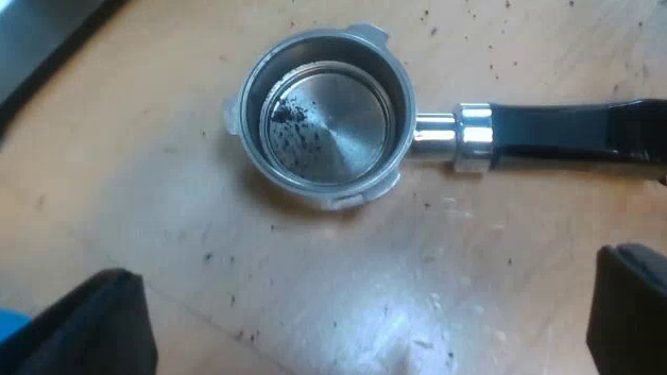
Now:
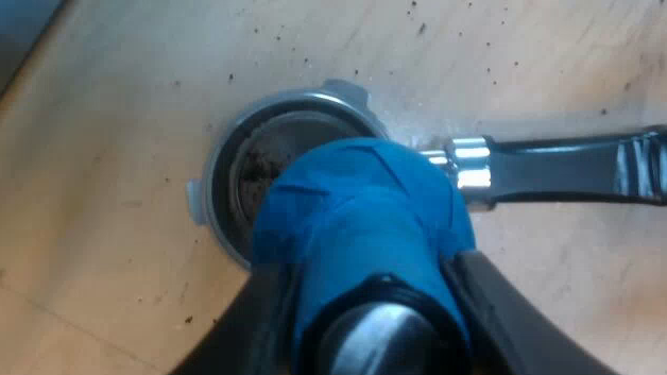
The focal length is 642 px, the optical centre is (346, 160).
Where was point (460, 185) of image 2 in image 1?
[465, 139]
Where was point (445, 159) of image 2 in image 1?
[453, 119]
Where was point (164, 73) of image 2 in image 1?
[212, 50]
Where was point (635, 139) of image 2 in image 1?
[624, 105]
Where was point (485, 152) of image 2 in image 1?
[489, 113]
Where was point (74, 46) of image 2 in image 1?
[142, 24]
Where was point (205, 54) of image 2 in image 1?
[249, 38]
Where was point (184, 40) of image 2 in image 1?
[232, 27]
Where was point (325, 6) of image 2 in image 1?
[352, 10]
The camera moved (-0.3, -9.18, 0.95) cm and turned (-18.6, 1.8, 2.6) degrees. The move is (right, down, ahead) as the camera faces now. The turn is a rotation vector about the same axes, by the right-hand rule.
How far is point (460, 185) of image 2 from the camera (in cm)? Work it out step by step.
Same point in image 1: (465, 139)
Lens distortion: small
Corrected for the turn = (465, 139) rotated by (18.6, -1.8, -2.6) degrees = (445, -84)
Parallax in y = -84 - 185 = -269 px
Pixels from centre = -84 - 160 = -244 px
Depth = (focal length * move down - pixels from centre * move ahead) / parallax = (642 * (-9.18) - (-244) * 0.95) / (-269) = (-5893.56 - (-231.8)) / (-269) = -5661.76 / (-269) = 21.0 cm
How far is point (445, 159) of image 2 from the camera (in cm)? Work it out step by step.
Same point in image 1: (453, 119)
Lens distortion: small
Corrected for the turn = (453, 119) rotated by (18.6, -1.8, -2.6) degrees = (433, -107)
Parallax in y = -107 - 159 = -266 px
Pixels from centre = -107 - 160 = -267 px
Depth = (focal length * move down - pixels from centre * move ahead) / parallax = (642 * (-9.18) - (-267) * 0.95) / (-266) = (-5893.56 - (-253.65)) / (-266) = -5639.91 / (-266) = 21.2 cm
